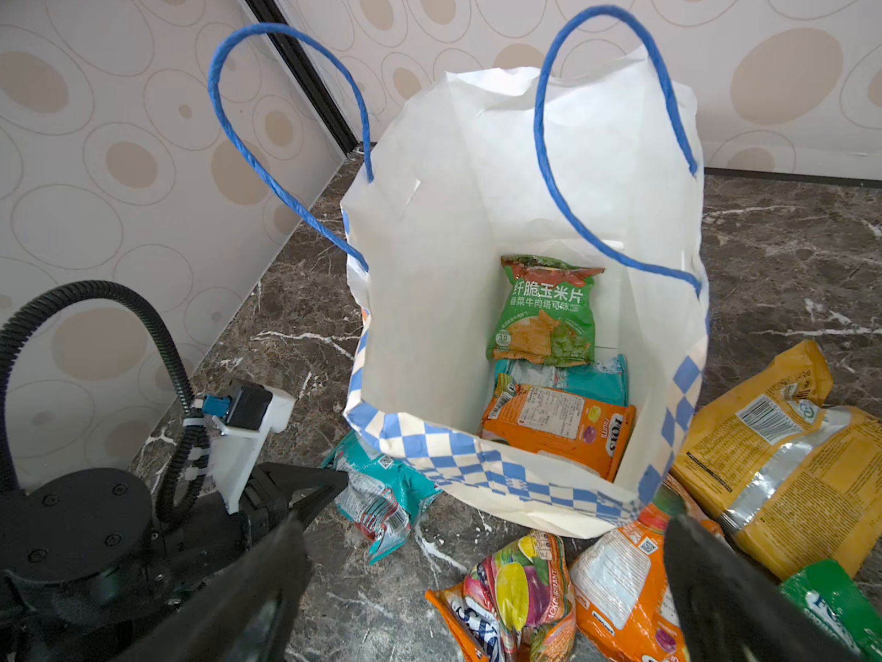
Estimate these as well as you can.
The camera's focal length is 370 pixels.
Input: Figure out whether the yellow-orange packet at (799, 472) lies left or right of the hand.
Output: right
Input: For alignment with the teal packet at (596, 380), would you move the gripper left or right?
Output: right
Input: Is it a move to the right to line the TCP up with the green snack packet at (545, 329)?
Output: Yep.
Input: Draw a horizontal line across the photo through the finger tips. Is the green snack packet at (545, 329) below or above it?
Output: Above.
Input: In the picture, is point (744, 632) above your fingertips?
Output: Nope.
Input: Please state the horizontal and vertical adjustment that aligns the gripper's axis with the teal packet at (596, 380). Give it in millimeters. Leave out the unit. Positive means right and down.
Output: 119, 142
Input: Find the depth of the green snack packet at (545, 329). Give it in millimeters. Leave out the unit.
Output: 447
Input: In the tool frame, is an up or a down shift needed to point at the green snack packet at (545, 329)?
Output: down
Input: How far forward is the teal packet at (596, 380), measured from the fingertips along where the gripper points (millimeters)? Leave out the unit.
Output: 281
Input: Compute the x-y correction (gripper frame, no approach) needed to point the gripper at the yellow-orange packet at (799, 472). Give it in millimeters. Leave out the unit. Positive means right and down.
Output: 266, 157
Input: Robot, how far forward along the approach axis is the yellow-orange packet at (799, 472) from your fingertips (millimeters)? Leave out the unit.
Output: 172
